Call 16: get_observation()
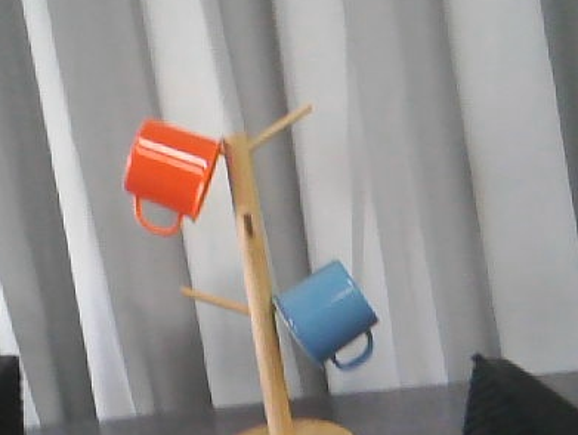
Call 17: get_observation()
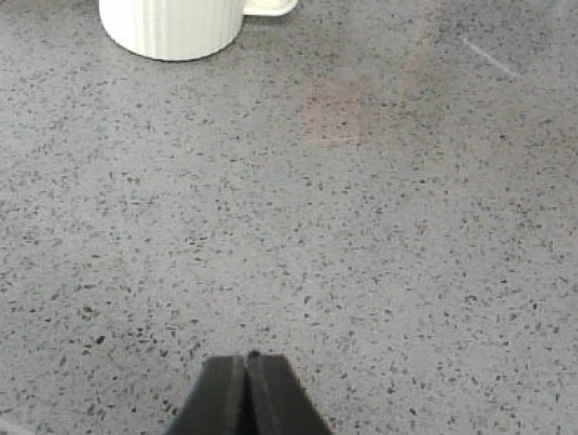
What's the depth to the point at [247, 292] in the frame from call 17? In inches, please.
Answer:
11.2
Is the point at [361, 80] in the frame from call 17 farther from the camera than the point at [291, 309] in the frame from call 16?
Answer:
no
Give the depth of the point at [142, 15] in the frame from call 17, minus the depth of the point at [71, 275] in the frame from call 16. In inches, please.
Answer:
-19.0
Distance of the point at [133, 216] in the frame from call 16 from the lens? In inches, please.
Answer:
32.6
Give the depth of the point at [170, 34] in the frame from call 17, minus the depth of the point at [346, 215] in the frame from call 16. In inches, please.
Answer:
-16.5
